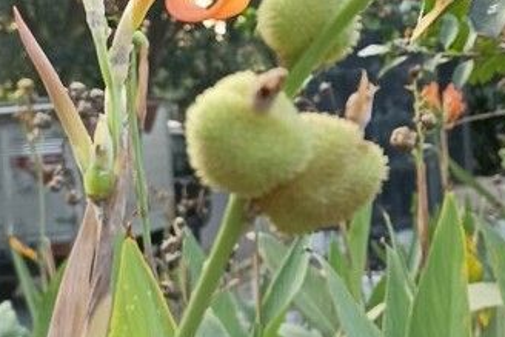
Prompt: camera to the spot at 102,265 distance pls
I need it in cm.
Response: Estimated at 46.4 centimeters.

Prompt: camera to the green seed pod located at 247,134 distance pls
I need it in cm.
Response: Estimated at 40.6 centimeters.

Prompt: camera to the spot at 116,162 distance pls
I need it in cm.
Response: Estimated at 46.4 centimeters.

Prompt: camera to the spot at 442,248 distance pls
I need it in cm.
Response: Estimated at 79.5 centimeters.

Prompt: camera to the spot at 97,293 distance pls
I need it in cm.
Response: Estimated at 46.4 centimeters.

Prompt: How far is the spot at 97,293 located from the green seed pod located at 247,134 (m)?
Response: It comes to 0.084 meters.

